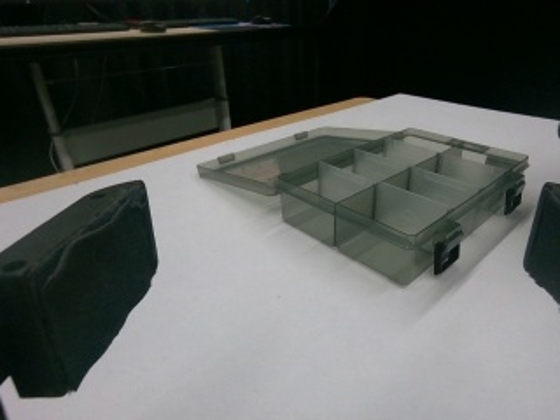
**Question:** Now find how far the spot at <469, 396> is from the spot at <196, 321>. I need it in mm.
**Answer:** about 155 mm

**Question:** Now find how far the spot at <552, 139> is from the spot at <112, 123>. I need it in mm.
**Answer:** about 1564 mm

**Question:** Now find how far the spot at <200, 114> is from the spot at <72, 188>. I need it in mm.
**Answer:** about 1368 mm

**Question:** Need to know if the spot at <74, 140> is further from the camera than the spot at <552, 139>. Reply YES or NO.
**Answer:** YES

